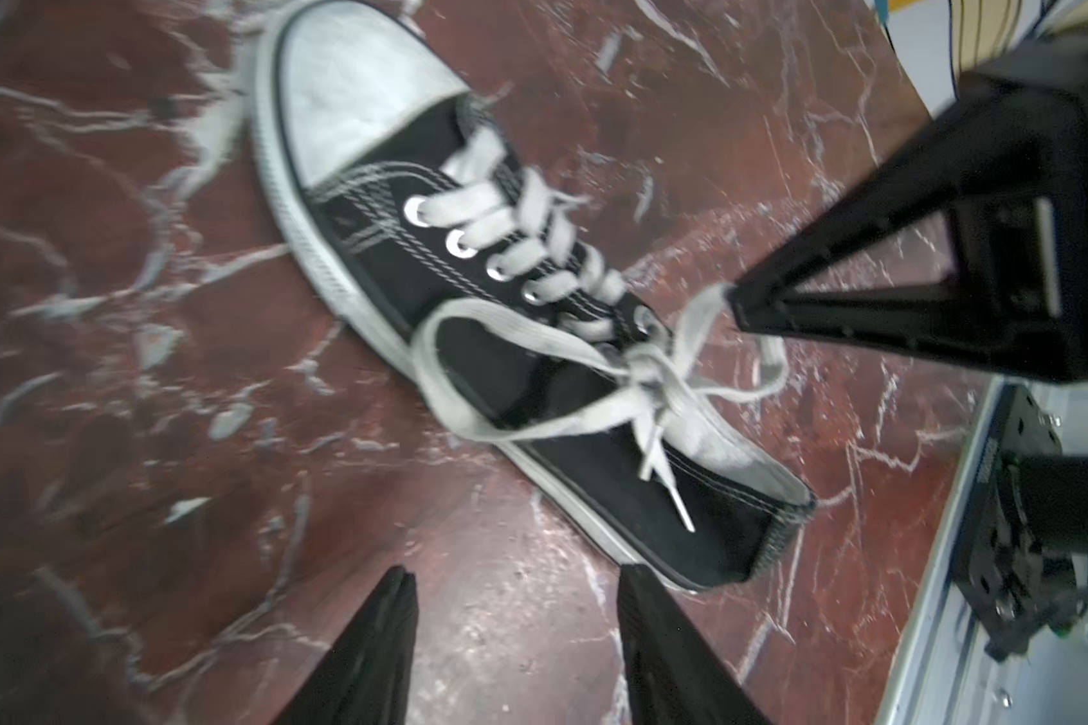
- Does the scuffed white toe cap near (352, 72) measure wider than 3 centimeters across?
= Yes.
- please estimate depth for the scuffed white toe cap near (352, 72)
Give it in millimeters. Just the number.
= 142
